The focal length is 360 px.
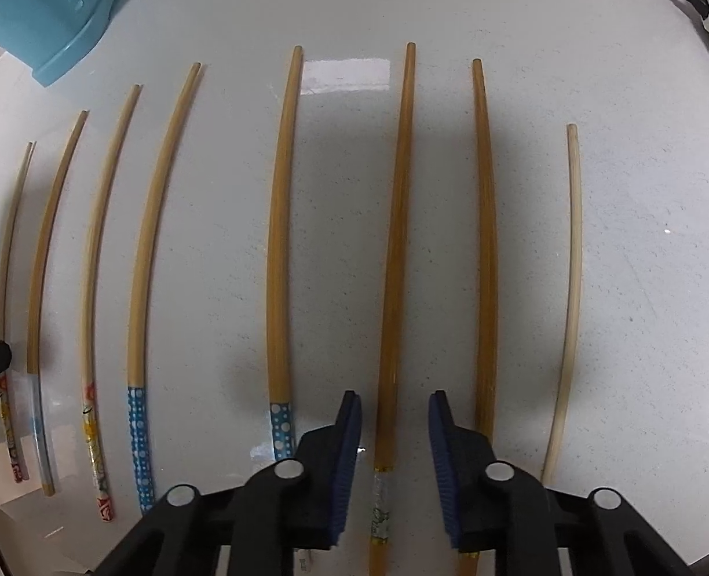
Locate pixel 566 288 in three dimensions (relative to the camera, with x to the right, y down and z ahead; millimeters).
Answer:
(83, -1, 123)

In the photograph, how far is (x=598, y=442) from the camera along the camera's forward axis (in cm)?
11.4

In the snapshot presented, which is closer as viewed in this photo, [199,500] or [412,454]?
[199,500]

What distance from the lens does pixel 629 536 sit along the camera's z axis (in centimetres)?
4.2

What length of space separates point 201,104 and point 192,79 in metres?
0.02

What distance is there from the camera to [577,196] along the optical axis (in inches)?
5.02

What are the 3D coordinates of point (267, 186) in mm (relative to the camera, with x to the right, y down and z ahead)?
(-36, -41, 139)

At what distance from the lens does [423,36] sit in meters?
0.14

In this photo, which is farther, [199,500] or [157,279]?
[157,279]

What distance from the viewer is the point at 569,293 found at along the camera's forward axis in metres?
0.12

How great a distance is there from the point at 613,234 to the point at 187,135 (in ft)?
0.65

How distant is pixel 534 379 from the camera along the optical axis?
12.0 centimetres

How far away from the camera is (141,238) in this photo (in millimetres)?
140

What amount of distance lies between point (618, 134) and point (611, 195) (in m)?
0.04

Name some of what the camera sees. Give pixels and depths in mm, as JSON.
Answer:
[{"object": "dotted chopstick", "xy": [280, 263], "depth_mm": 133}, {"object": "darker chopstick", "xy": [395, 263], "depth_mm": 130}]

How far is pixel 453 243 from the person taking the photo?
0.425 ft

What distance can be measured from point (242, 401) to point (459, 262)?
9.8 cm

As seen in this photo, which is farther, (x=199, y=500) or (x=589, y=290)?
(x=589, y=290)
